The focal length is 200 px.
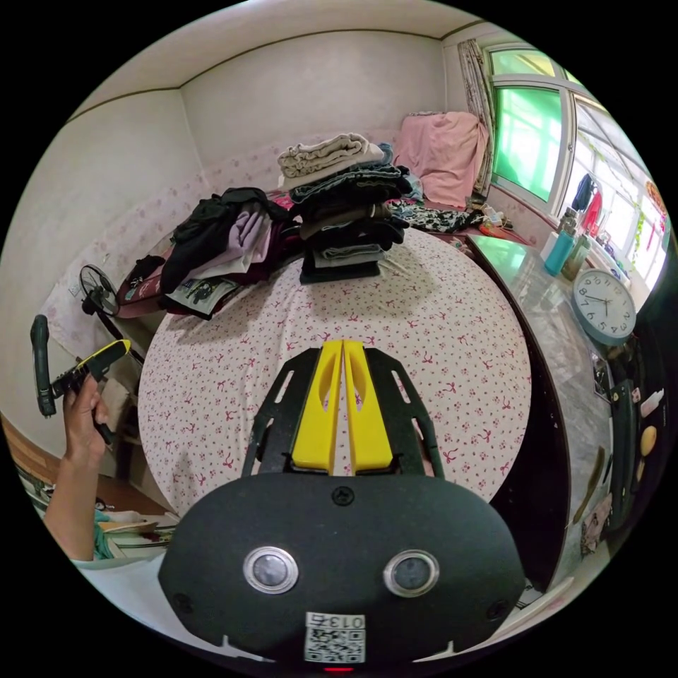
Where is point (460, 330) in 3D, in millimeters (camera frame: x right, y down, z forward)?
(295, -31, 427)

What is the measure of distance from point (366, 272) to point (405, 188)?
0.851 feet

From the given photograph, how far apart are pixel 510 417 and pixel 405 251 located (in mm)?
597

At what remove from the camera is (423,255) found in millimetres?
616

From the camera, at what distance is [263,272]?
0.573 metres

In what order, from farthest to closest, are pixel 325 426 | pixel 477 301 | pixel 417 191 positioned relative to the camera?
pixel 417 191 → pixel 477 301 → pixel 325 426

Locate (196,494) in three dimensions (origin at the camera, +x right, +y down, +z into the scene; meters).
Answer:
(-0.298, 0.314, 0.272)

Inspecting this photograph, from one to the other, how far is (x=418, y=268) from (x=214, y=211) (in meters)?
0.650

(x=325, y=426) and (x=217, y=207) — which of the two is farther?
(x=217, y=207)

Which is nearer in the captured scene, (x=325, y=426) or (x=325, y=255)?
(x=325, y=426)

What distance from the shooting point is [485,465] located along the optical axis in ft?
0.849

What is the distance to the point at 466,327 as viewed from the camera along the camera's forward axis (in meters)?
0.430

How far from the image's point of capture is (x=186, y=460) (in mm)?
315

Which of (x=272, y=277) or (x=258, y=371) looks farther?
(x=272, y=277)

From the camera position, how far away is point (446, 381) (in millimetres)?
364

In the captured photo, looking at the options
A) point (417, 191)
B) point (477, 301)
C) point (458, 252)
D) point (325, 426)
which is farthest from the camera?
point (417, 191)

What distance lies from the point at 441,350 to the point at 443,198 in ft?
4.778

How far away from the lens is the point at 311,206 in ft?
1.278

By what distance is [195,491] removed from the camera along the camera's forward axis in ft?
0.903

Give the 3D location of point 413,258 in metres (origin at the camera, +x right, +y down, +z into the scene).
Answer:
(0.250, -0.286, 0.606)

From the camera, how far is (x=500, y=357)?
1.221ft

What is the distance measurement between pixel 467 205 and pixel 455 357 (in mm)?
1284

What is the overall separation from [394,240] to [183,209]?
100.52 inches
